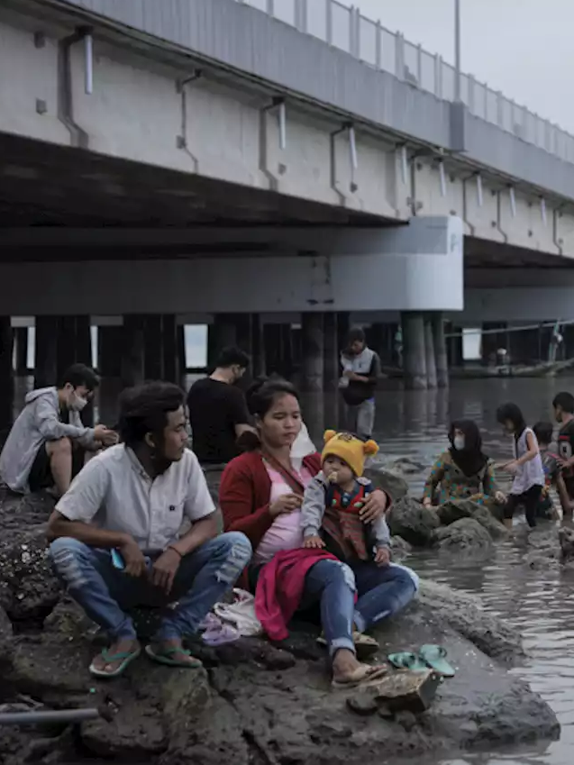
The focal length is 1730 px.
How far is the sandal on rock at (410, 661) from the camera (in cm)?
815.6
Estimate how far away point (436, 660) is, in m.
8.23
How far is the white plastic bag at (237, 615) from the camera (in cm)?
830.5
